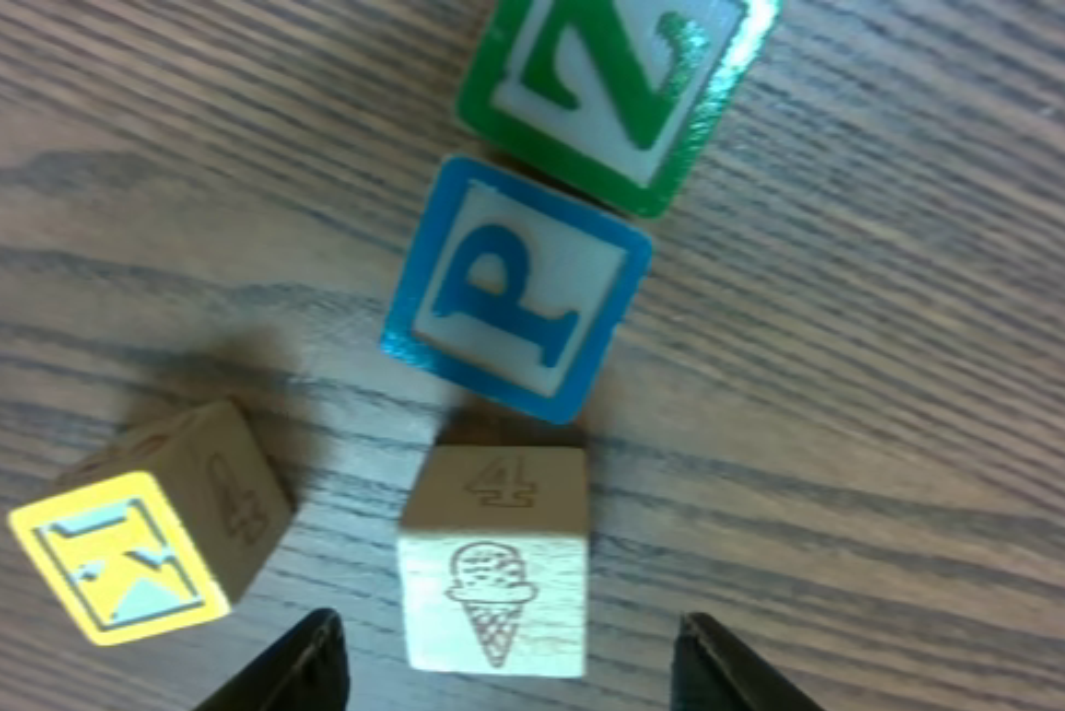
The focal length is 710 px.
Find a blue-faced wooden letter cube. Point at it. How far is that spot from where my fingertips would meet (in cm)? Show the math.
Where the fingertips would meet: pixel (503, 651), depth ≈ 9.5 cm
Blue-faced wooden letter cube: pixel (528, 263), depth ≈ 9.4 cm
Ahead = object depth - fingertip depth = 9.4 - 9.5 = -0.1 cm
Right of the fingertips ≈ 0.3 cm
Down from the fingertips ≈ -5.2 cm
Distance = √(ahead² + right² + down²) = √((-0.1)² + 0.3² + (-5.2)²) = 5.2 cm
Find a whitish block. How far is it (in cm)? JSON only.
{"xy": [495, 523], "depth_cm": 11.2}
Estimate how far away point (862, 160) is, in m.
0.113
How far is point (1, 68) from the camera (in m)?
0.120
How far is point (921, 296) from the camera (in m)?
0.120
